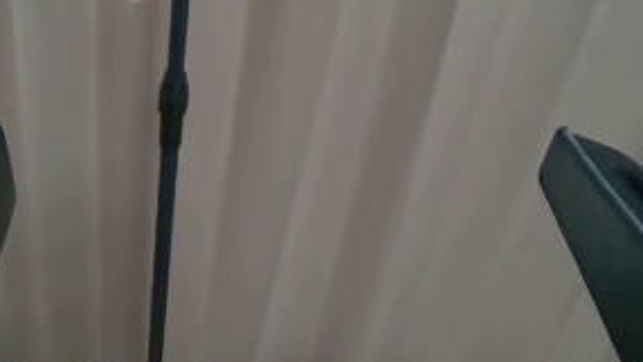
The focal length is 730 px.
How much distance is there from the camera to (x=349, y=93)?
1111 millimetres

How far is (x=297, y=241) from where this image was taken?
49.55 inches

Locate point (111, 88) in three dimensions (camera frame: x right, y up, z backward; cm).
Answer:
(-31.7, 13.9, -107.7)

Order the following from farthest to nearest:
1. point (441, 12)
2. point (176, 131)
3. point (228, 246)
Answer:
point (228, 246), point (441, 12), point (176, 131)

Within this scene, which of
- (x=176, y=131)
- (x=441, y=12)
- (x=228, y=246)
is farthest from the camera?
(x=228, y=246)

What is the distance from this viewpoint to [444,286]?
1358mm

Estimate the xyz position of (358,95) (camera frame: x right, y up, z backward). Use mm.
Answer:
(53, 127, -1117)

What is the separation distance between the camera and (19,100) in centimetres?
105.0

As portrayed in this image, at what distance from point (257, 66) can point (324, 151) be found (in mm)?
180

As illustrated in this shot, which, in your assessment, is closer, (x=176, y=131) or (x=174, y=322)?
(x=176, y=131)

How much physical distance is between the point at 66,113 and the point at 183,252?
331 mm

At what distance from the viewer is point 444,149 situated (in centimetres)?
116.8

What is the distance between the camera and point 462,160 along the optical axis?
1189mm

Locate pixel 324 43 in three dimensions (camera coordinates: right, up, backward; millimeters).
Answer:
(2, 196, -1060)

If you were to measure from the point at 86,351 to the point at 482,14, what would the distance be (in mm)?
980

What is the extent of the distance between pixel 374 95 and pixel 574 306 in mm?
605

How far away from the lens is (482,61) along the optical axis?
109.0 cm

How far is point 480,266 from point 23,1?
875mm

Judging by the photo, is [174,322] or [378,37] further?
[174,322]

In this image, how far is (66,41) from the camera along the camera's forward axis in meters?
1.017

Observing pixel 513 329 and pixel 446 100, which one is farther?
pixel 513 329

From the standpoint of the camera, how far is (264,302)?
52.70 inches

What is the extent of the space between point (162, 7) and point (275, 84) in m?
0.200
